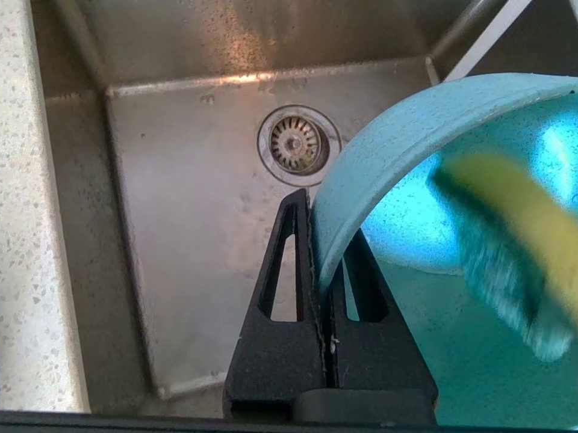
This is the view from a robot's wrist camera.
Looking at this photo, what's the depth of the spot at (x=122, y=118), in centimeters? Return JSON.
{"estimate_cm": 43.9}
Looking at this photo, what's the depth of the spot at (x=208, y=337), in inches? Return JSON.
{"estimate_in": 16.9}
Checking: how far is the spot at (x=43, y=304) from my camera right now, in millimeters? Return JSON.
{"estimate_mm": 218}
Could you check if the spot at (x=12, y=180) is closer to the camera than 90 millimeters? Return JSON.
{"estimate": false}
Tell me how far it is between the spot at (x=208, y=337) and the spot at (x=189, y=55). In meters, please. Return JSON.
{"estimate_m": 0.303}
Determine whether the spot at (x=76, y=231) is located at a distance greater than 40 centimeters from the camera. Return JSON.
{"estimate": false}
